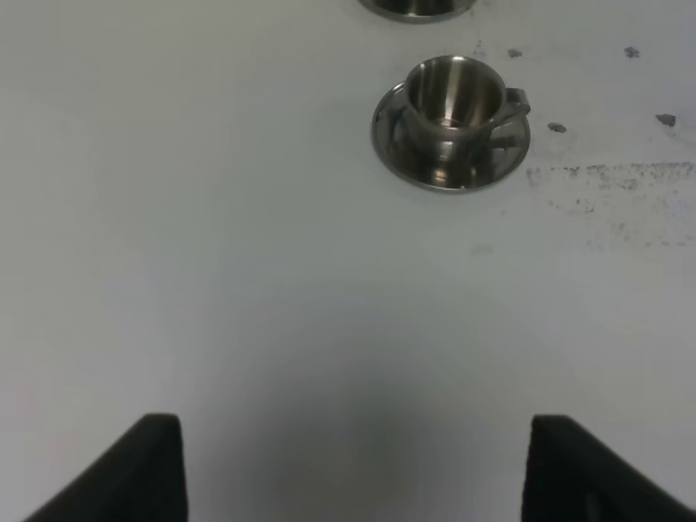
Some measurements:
camera range to the spot at (x=603, y=63):
49 centimeters.
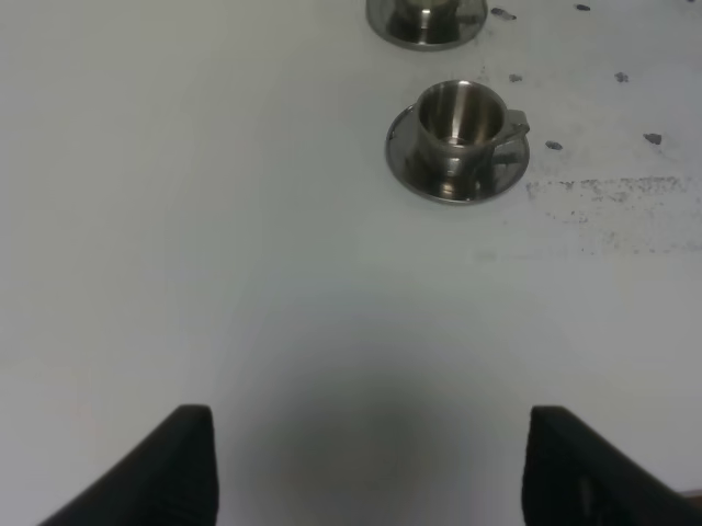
camera range to the spot at (x=8, y=103):
48 centimeters.
